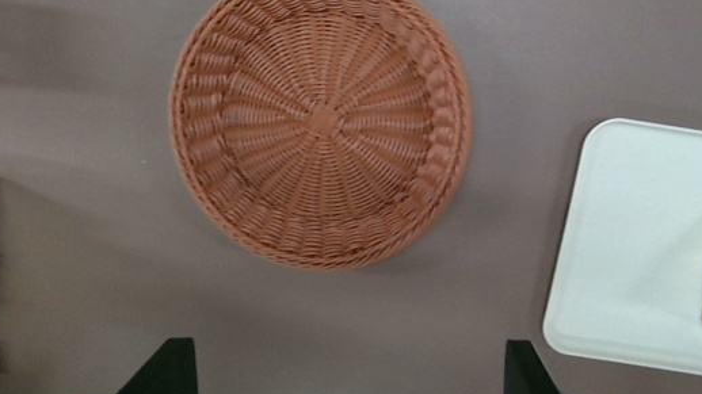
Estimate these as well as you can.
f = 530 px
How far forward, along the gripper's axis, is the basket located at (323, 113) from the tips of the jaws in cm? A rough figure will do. 39 centimetres.
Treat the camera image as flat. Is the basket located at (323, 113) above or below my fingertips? Above.
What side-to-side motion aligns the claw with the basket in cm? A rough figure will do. Left by 6 centimetres.
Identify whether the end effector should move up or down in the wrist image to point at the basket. Up.
